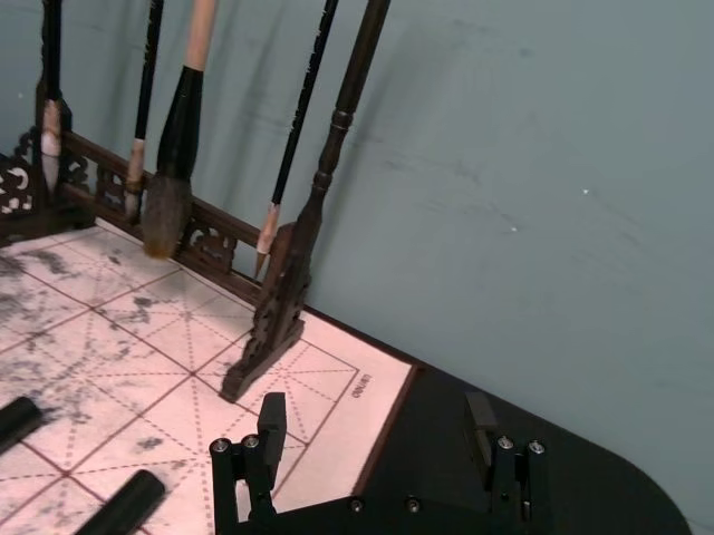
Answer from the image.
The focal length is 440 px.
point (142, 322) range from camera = 0.348m
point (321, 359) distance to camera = 0.382m
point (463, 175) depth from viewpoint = 0.377m
